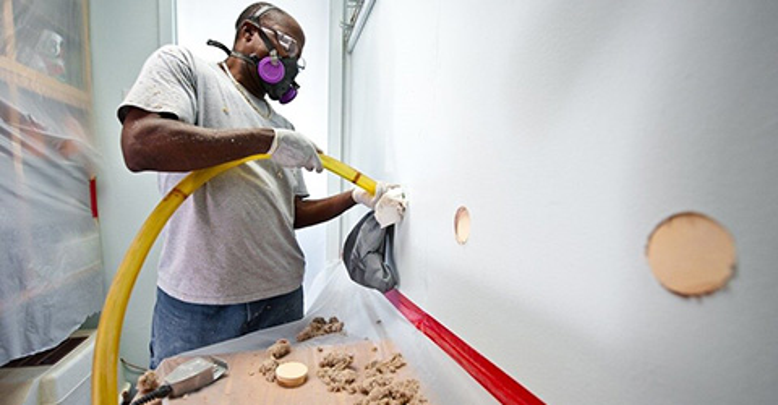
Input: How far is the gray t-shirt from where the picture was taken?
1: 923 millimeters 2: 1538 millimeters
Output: 1
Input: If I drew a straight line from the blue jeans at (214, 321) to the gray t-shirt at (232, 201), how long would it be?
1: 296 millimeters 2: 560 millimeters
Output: 1
